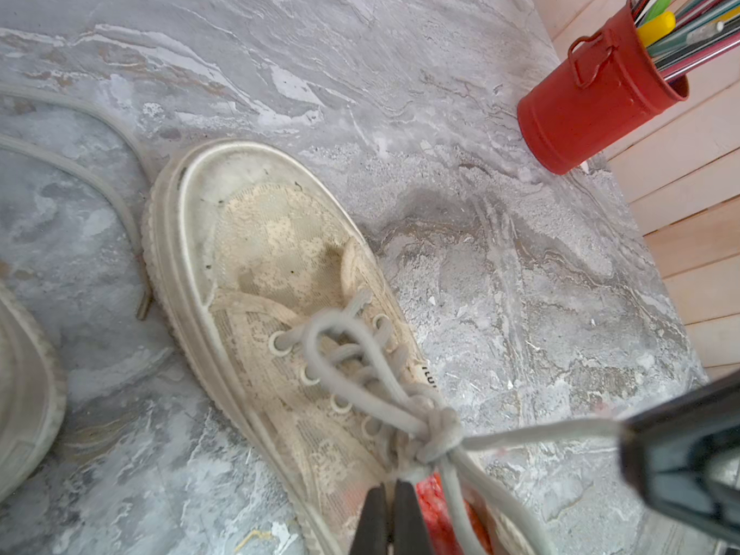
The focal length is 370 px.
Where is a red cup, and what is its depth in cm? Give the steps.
Position in the image: (604, 91)
Opposite edges: (568, 56), (623, 135)
Size in pixels = sqrt((623 - 568)**2 + (135 - 56)**2) = 96 px
Physical size ~ 8.3 cm
Depth = focal length * physical size / size in pixels = 370 * 8.3 / 96 = 32.0 cm
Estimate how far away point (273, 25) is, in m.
0.245
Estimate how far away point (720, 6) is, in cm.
28.2
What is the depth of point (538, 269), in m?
0.325
